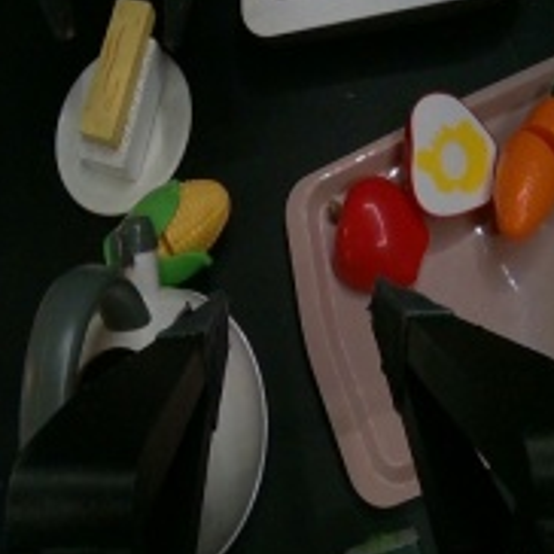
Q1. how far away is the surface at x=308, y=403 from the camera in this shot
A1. about 27.5 cm

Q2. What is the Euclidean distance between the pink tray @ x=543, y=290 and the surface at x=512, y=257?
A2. about 2.1 cm

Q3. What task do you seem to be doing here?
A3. I seem to be sorting or handling toy food around a tray and a pot, though nothing is clearly in my grip.

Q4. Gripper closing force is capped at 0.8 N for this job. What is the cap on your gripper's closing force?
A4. My gripper's closing force is capped at 0.8 N.

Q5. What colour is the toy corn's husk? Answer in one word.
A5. Green

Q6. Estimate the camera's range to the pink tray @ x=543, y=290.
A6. about 26.6 cm

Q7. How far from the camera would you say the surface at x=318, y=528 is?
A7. about 26.0 cm

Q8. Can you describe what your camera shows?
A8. My dark gripper fingers reach over a black surface with a pink tray of toy food, a toy corn cob, a light-coloured lid or pot with a dark handle, and a small white dish holding a yellow-and-white block-like object.

